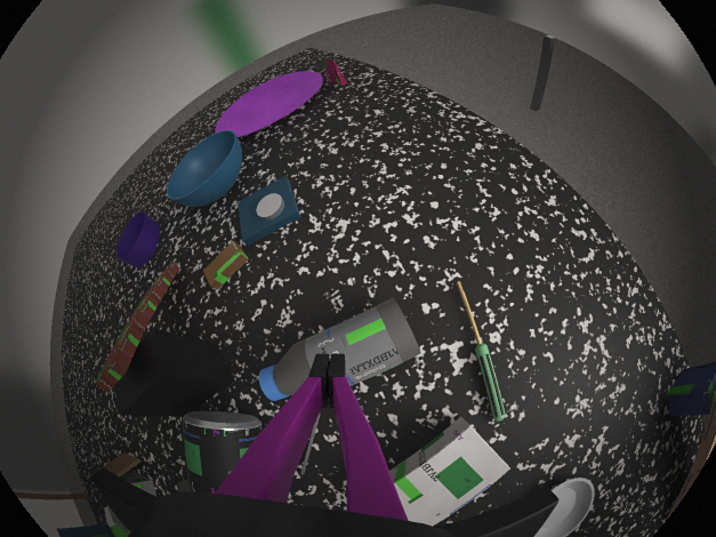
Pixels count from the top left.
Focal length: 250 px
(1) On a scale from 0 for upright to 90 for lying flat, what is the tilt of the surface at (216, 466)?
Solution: roughly 60°
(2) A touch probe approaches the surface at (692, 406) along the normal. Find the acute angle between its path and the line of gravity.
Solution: roughly 90°
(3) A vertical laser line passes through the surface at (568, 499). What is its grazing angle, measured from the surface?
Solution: roughly 90°
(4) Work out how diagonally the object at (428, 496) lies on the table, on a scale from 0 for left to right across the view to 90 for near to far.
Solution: roughly 39°
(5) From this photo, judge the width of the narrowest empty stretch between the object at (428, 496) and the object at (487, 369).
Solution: roughly 2 centimetres
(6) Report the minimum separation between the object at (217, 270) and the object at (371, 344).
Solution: roughly 13 centimetres
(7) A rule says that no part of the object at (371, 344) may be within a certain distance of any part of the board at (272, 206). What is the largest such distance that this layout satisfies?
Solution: roughly 14 centimetres
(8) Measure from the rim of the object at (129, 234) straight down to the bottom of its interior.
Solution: roughly 4 centimetres
